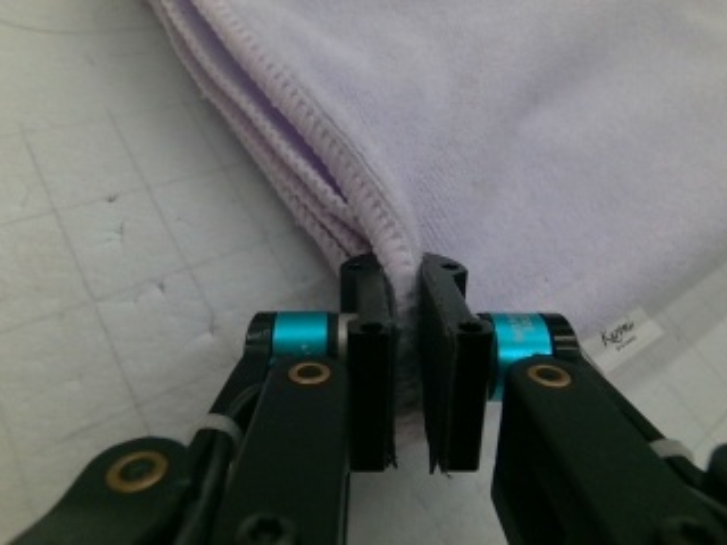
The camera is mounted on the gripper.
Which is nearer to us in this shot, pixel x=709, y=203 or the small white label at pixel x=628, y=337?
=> the small white label at pixel x=628, y=337
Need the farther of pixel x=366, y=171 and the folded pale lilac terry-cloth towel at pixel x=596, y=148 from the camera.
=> the folded pale lilac terry-cloth towel at pixel x=596, y=148
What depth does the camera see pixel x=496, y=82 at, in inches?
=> 6.6 inches
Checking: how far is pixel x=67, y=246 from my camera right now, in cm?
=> 10.2 centimeters
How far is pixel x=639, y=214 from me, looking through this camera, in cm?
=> 16.5 centimeters
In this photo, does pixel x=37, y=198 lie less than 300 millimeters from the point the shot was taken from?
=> yes
